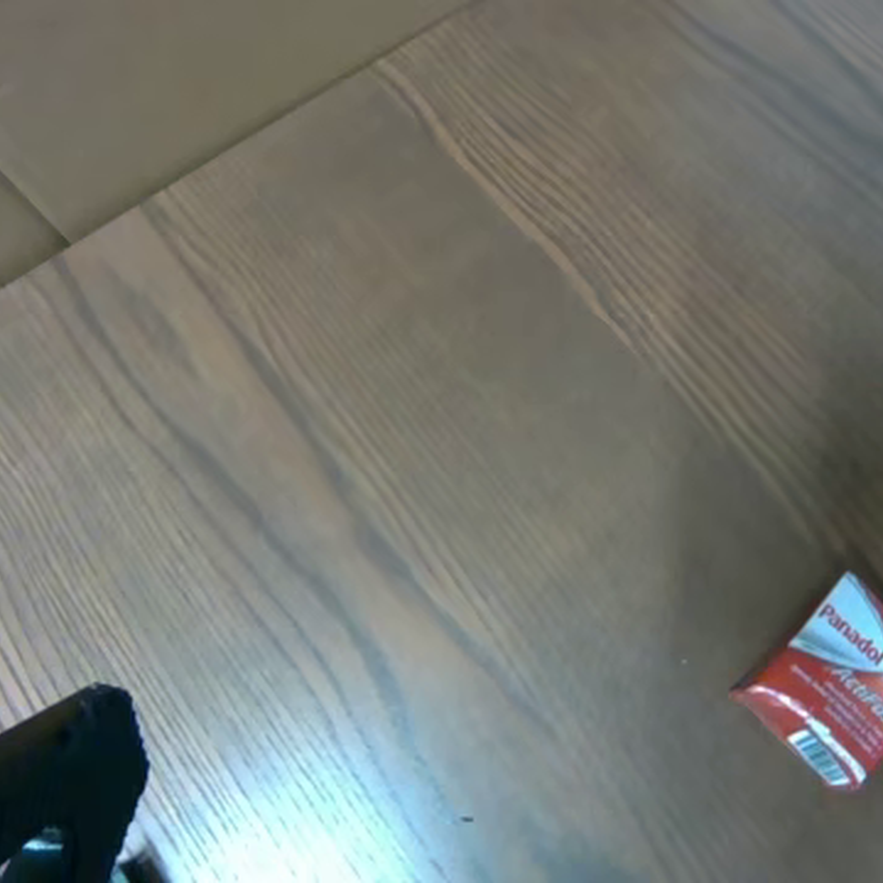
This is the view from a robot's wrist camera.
If the red packet seen at x=827, y=690 were moved to the opposite side of the gripper, would it then be to the left of the gripper from the camera's view? Answer: Yes.
Would the red packet seen at x=827, y=690 be right of centre in a horizontally flipped copy of this image? Answer: No.
